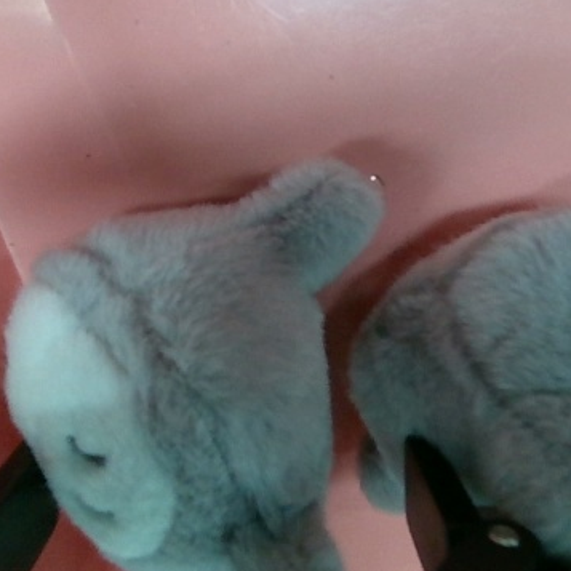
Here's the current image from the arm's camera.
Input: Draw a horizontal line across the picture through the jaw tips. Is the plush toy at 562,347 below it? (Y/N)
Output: N.
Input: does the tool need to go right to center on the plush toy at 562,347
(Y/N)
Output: Y.
